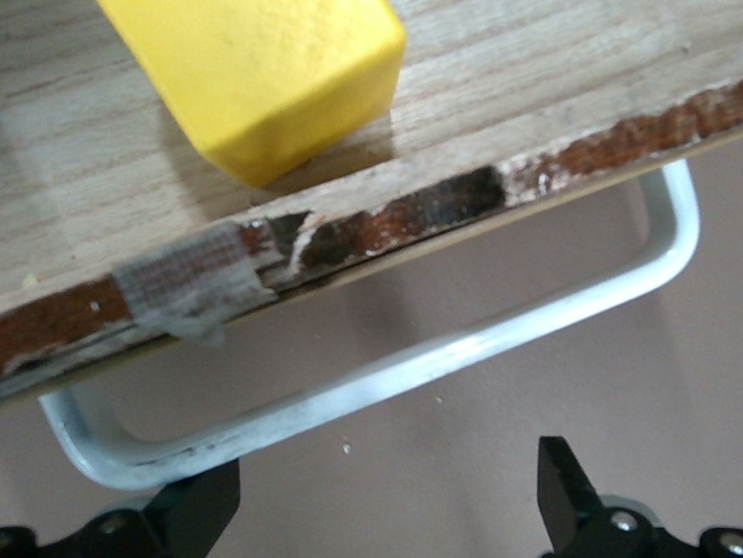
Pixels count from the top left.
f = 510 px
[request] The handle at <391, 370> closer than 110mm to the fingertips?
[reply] yes
